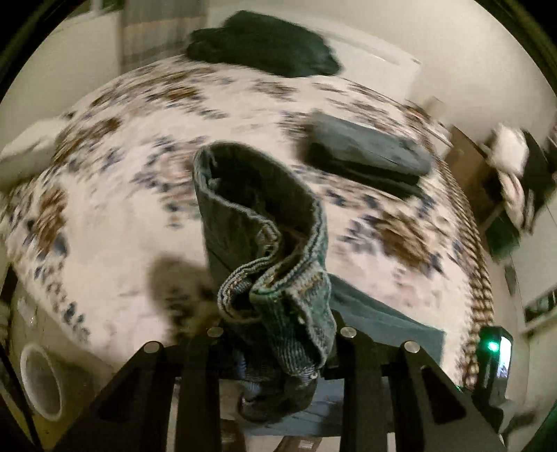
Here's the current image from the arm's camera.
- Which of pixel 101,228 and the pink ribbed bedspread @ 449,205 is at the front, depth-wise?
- I don't see any pink ribbed bedspread in this image.
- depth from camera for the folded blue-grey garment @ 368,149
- 41.1 centimeters
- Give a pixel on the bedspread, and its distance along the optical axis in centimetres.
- 122,216, 28.3 centimeters
